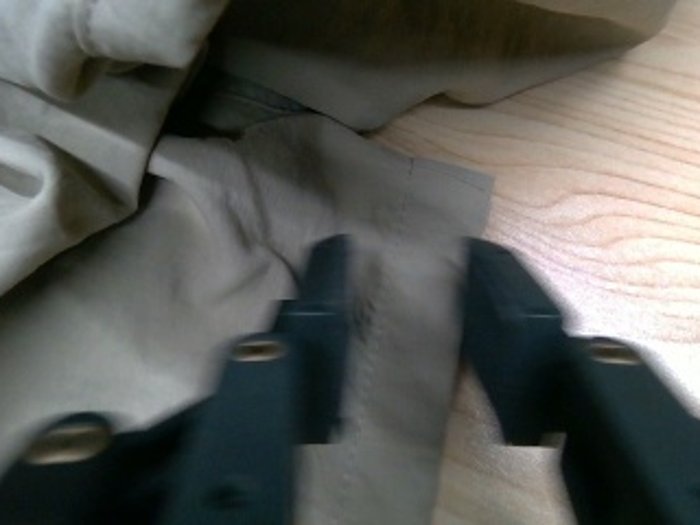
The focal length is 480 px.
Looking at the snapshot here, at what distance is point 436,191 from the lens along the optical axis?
4.38 inches

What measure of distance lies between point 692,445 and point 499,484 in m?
0.057

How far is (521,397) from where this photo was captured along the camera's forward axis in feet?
0.243

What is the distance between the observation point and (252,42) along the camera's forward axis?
0.419ft

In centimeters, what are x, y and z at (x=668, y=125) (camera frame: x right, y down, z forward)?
(9.2, -4.0, 13.3)

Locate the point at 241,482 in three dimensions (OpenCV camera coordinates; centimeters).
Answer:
(-1.1, 2.3, 4.9)

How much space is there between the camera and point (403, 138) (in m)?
0.121

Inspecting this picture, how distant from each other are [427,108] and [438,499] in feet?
0.310

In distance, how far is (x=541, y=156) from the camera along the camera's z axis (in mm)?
131

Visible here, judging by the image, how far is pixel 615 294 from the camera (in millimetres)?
114

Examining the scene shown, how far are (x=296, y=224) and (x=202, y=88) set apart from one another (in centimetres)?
5.2

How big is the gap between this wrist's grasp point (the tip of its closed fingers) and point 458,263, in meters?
0.016

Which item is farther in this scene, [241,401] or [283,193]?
[283,193]

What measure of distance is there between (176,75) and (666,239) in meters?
0.132

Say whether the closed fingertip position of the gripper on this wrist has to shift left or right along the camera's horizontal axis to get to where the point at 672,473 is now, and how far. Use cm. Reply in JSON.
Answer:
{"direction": "right", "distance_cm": 2.1}

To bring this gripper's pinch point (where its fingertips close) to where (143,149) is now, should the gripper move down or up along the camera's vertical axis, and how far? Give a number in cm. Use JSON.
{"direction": "up", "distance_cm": 3.4}

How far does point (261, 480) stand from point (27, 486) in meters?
0.026

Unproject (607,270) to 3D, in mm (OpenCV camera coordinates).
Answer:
(65, 2, 117)

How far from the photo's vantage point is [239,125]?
129 millimetres

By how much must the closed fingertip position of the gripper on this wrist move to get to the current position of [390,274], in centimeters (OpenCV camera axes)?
(-0.5, -0.4, -1.0)

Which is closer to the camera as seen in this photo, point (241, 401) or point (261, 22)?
point (241, 401)

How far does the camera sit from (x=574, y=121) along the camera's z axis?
135 millimetres

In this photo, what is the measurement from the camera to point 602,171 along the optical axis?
12.8 centimetres
